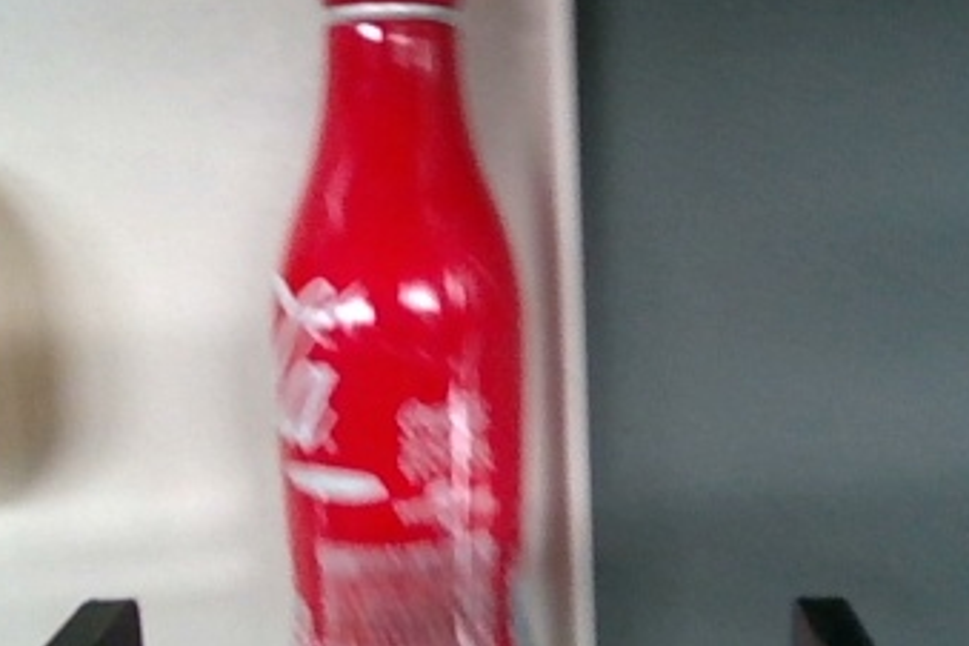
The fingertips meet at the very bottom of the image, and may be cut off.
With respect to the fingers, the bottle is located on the left.
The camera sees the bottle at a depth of 216 millimetres.
